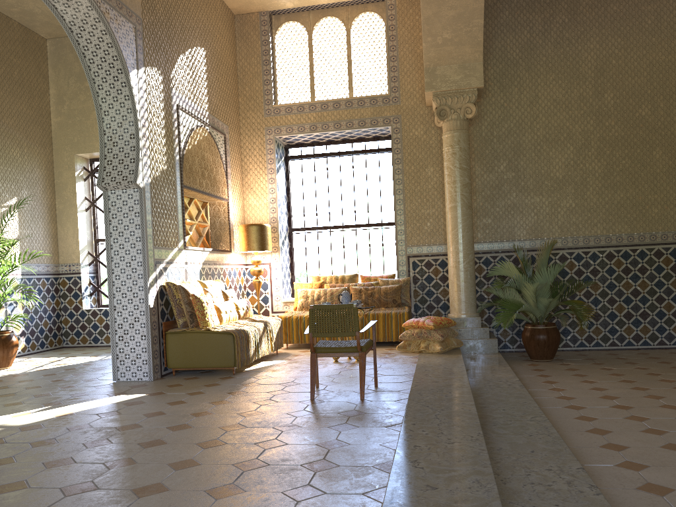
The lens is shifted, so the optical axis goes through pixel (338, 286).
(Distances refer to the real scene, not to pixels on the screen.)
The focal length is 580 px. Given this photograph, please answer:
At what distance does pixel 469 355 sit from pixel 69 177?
35.8 feet

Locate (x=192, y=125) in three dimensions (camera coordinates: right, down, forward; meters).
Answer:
(-2.85, -3.15, 11.43)

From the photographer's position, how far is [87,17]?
8.45 metres

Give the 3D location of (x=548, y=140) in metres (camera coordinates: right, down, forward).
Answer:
(4.69, -3.23, 13.01)

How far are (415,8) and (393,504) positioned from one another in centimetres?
1238

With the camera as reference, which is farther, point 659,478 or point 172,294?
point 172,294

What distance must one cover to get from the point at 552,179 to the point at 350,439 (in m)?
9.58

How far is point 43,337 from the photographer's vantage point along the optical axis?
14471 millimetres

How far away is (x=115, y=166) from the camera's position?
9334mm

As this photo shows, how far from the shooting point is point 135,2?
9.40 meters

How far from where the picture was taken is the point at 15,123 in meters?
13.8

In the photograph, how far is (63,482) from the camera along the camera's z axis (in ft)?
15.5

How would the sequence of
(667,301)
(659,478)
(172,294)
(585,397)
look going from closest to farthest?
(659,478) → (585,397) → (172,294) → (667,301)

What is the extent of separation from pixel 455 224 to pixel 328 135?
157 inches

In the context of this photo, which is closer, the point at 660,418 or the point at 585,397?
the point at 660,418

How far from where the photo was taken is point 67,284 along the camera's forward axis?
1514cm

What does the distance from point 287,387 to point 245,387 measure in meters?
0.66

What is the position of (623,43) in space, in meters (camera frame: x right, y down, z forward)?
(6.20, -5.26, 12.70)

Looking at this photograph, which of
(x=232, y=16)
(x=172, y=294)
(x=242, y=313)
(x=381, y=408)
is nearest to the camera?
(x=381, y=408)

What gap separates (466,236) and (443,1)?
4649mm

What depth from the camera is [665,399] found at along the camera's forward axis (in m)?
8.13

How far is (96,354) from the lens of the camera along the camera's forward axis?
1349 cm

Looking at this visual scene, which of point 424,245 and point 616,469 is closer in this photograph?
point 616,469
